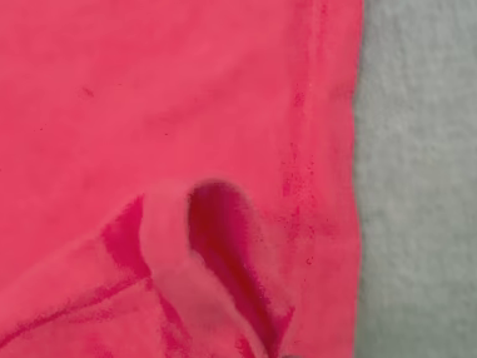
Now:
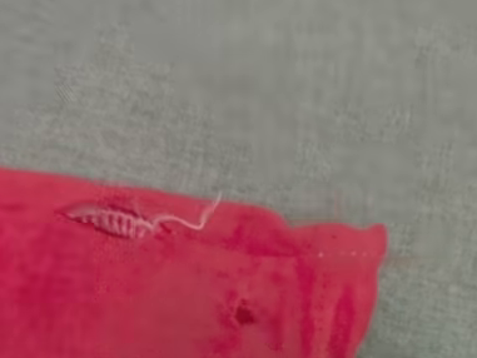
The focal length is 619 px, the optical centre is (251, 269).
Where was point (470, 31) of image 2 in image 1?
out of view
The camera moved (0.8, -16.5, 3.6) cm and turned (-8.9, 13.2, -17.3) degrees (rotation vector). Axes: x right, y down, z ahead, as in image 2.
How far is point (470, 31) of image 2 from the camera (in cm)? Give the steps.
Same point in image 1: out of view, so can't triangulate
Depth by eye ~ 19.7 cm
